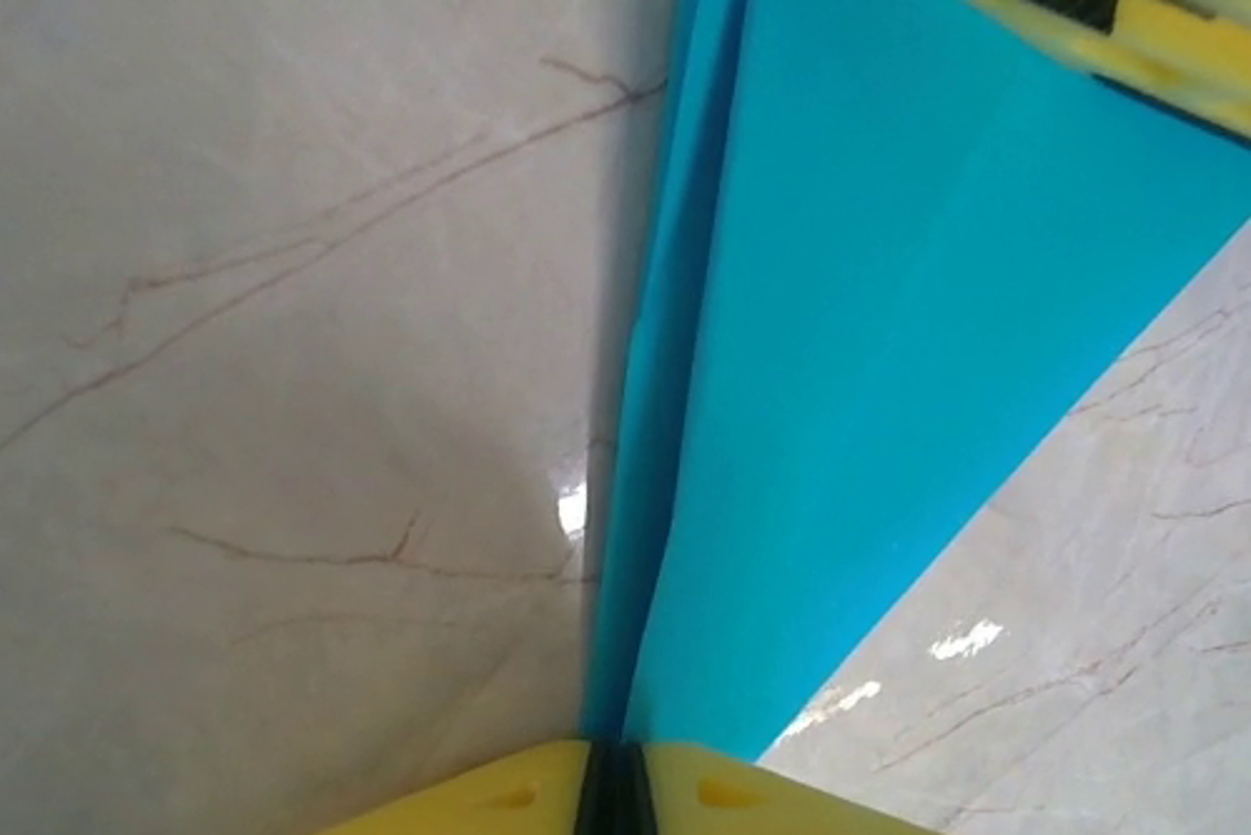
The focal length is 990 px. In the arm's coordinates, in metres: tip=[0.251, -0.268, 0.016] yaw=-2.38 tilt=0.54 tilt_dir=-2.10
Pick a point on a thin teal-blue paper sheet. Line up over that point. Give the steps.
Thin teal-blue paper sheet: at (933, 221)
Spot straight below the gripper: (603, 780)
Error right in the picture ≈ 0.034 m
Error up in the picture ≈ 0.052 m
Picture right, in the arm's axes = (cos(yaw), sin(yaw)) = (cos(-2.38), sin(-2.38)) = (-0.724, -0.690)
Picture up, in the arm's axes = (-sin(yaw), cos(yaw)) = (0.690, -0.724)
Move = error right × picture right + error up × picture up = 0.034 × (-0.724, -0.690) + 0.052 × (0.690, -0.724) = (0.011, -0.061) m
New position = tip + move = (0.251, -0.268) + (0.011, -0.061) = (0.262, -0.329) m
Length of the move = √(0.011² + (-0.061)²) = 0.062 m
Lined up before the move (within 0.02 m)? 0.062 ≥ 0.02, so no
